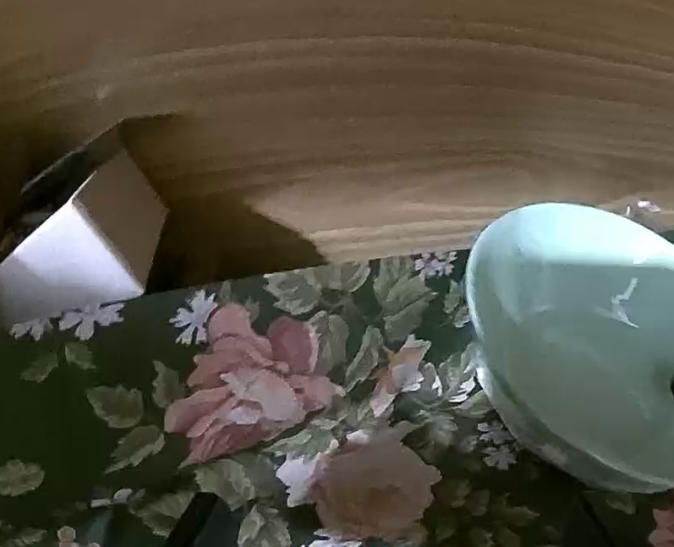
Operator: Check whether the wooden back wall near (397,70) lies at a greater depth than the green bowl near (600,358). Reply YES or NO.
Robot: NO
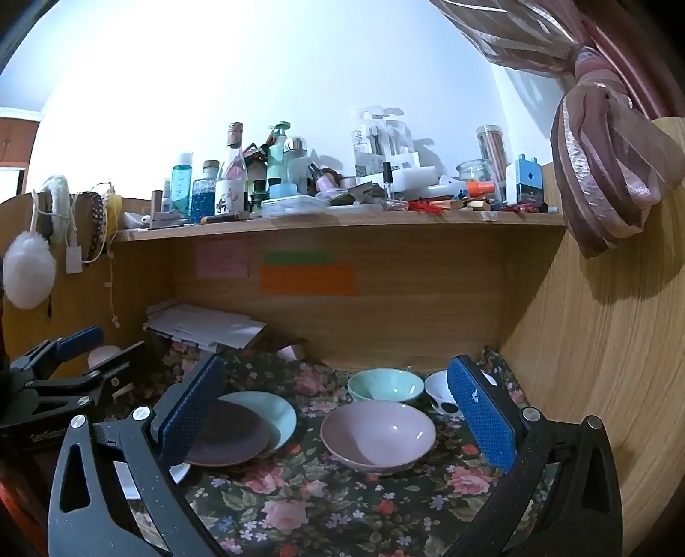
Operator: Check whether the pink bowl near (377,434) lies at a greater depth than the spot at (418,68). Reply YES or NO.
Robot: NO
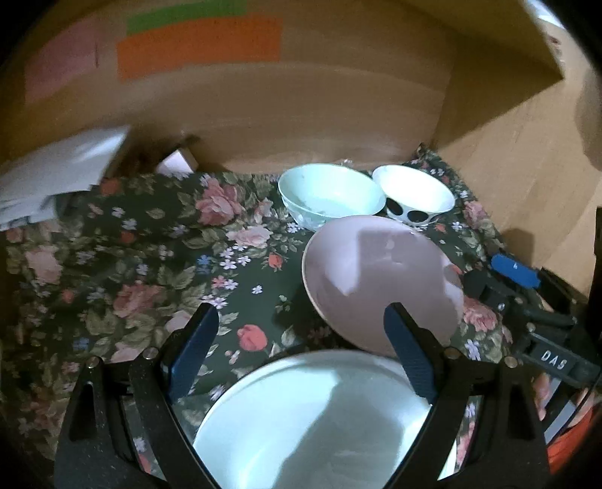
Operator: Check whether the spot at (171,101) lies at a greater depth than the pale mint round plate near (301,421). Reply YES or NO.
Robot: YES
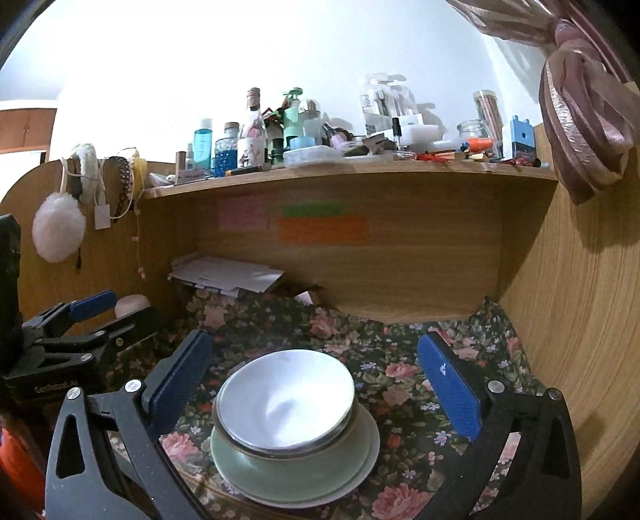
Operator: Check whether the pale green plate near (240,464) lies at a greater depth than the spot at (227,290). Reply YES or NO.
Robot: NO
